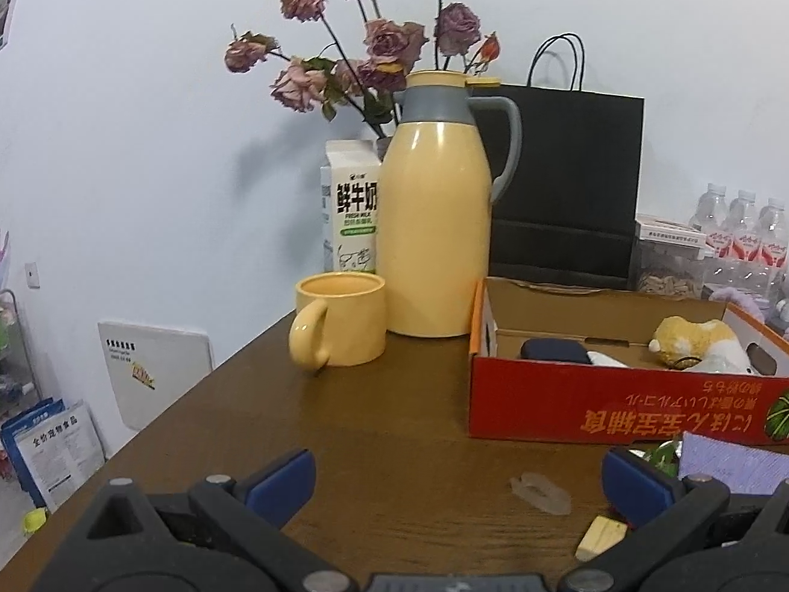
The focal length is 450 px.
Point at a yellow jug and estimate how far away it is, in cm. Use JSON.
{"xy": [437, 187], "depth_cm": 46.7}
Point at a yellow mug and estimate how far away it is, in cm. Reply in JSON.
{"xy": [340, 320], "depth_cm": 42.7}
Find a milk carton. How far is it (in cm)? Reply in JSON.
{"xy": [349, 173], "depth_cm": 56.0}
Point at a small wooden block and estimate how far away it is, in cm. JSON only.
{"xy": [604, 532], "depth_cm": 23.5}
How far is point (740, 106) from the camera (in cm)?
58.6
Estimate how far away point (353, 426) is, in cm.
35.2
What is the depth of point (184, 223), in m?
0.801
